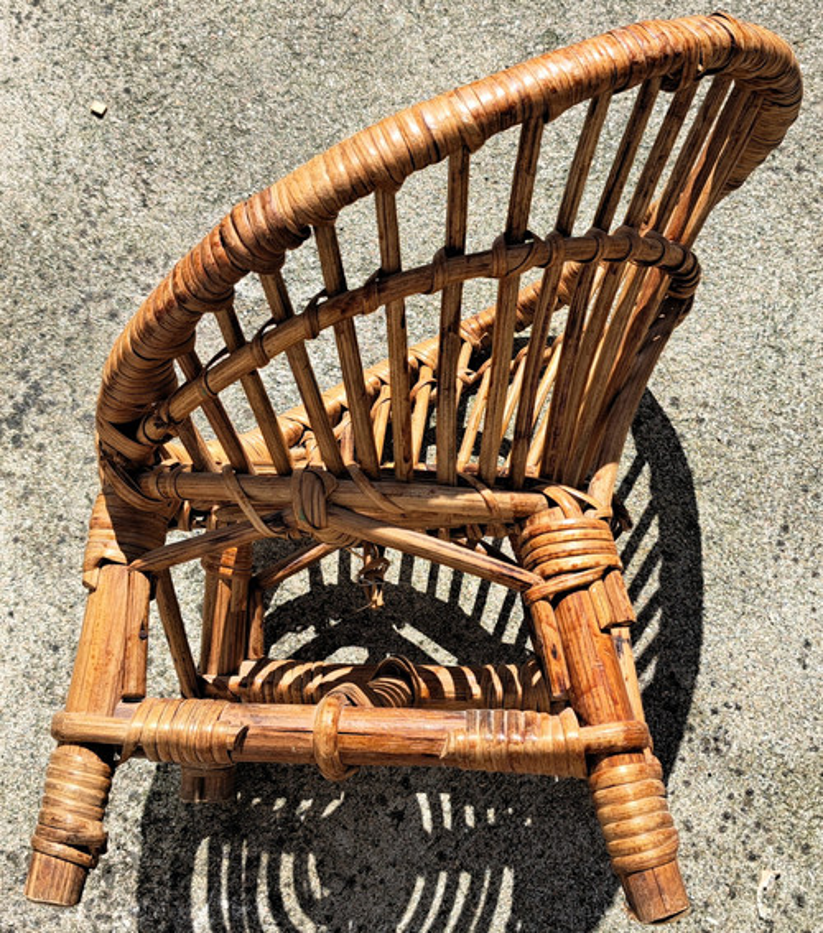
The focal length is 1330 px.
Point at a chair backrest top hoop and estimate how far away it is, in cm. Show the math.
Location: (404, 157)
Edges: (102, 379), (749, 23)
Apparent size = sqrt((749 - 102)^2 + (379 - 23)^2) = 738 px
Actual size: about 24.5 cm
Distance from the camera = focal length * actual size / apparent size = 1330 * 24.5 / 738 = 44.2 cm
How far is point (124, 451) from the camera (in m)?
0.543
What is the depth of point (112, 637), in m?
0.540
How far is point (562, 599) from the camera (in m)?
0.520
